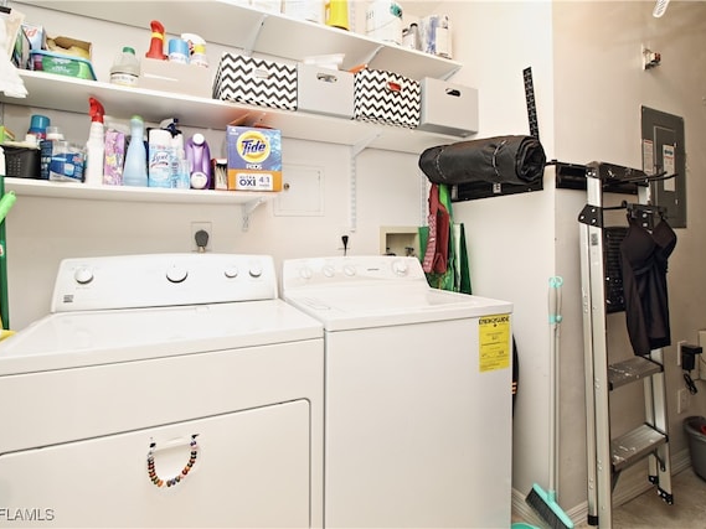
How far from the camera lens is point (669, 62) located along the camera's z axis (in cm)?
202

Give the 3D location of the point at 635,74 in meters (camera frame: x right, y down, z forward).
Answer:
(1.39, -0.93, 1.87)

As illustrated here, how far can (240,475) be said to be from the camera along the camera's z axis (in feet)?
3.33

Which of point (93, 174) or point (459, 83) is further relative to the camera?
point (459, 83)

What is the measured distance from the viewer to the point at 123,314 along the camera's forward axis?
127cm

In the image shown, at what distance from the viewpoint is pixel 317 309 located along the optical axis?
50.8 inches

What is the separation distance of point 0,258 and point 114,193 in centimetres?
38

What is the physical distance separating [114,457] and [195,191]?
34.6 inches

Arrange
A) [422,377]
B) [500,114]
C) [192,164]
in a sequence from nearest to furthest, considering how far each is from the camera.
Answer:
[422,377] → [192,164] → [500,114]

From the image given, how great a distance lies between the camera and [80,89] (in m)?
1.32

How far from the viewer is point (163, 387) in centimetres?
93

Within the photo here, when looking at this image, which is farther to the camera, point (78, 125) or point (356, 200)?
point (356, 200)

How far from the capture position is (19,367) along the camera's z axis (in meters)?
0.83

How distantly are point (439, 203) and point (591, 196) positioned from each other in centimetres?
69

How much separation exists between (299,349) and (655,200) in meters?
2.01

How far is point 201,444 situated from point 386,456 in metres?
0.55

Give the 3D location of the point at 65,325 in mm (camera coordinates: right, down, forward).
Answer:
(-812, 172, 1125)

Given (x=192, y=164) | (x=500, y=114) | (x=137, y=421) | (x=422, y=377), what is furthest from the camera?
(x=500, y=114)

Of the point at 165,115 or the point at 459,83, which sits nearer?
the point at 165,115

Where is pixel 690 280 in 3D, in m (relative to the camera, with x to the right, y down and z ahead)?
(1.91, 0.09, 2.13)

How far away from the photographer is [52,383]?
849mm

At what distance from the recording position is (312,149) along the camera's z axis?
1.93 metres

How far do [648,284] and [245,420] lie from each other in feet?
5.47
